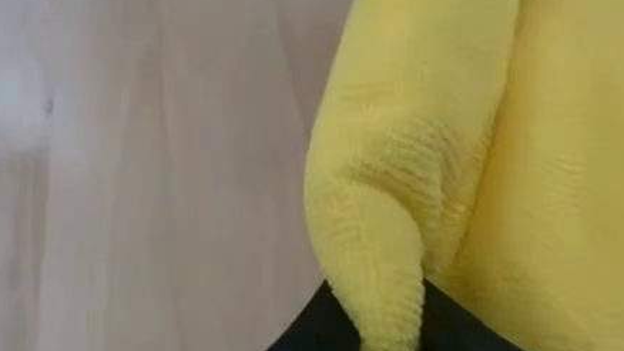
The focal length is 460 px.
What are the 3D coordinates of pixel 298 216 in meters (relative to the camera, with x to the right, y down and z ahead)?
(-0.003, 0.011, 0.122)

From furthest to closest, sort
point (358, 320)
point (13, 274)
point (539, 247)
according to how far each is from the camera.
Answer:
point (13, 274) → point (539, 247) → point (358, 320)

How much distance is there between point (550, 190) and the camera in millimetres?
104

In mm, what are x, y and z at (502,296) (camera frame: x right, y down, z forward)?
(41, 26, 97)

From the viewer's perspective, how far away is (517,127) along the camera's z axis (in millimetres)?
114

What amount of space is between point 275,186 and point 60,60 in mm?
111

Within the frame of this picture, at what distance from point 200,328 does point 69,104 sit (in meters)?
0.101

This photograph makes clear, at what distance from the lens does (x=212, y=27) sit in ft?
0.539

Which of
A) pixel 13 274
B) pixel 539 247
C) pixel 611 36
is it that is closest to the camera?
pixel 539 247

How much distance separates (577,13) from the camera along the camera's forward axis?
0.124m

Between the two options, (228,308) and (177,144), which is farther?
(177,144)

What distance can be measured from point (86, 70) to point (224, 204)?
8.6 centimetres

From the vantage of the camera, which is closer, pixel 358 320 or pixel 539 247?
pixel 358 320

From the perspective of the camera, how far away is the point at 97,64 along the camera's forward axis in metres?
0.174

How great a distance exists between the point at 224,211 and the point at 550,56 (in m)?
0.098

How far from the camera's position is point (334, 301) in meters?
0.079

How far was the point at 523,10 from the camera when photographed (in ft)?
0.420

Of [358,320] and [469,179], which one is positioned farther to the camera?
[469,179]

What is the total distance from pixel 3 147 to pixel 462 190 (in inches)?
6.25

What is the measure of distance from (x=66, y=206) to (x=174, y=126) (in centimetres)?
4.2

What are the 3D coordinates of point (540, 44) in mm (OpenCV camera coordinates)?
(62, -35, 123)

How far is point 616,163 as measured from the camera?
0.105 m

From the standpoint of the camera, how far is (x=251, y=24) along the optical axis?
0.159m
